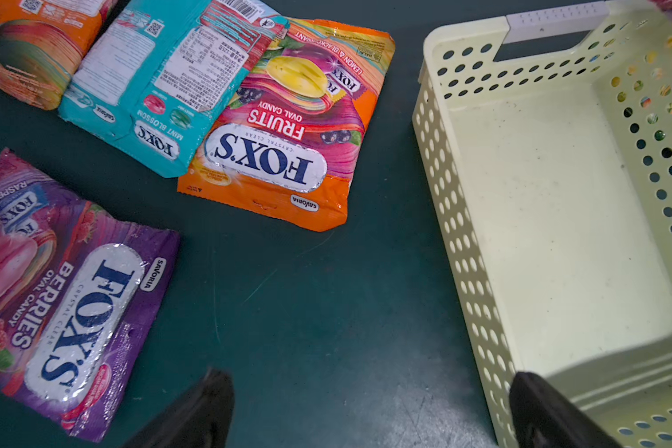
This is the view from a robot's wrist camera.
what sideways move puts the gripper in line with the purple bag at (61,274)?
left 20.4 centimetres

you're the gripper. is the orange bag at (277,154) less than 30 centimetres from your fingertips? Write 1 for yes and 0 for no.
1

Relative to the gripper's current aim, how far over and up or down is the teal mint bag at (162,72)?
left 16.4 centimetres and up 7.9 centimetres

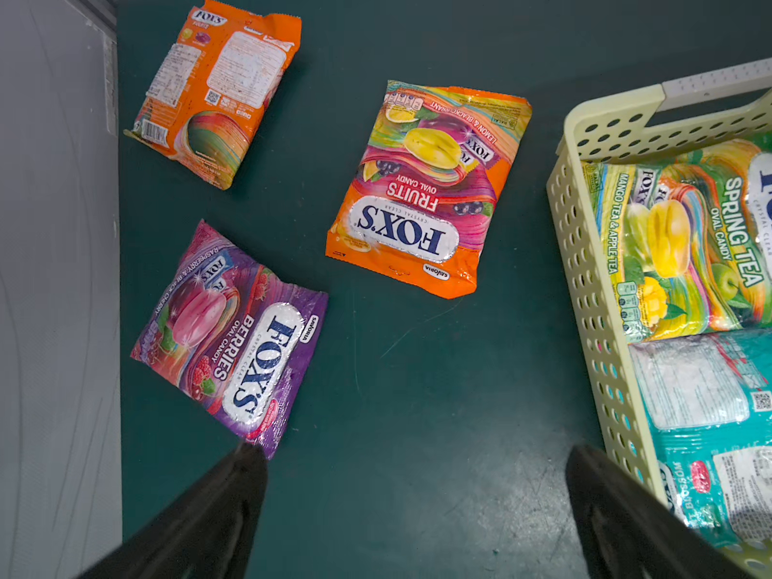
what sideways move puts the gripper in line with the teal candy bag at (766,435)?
right 21.7 centimetres

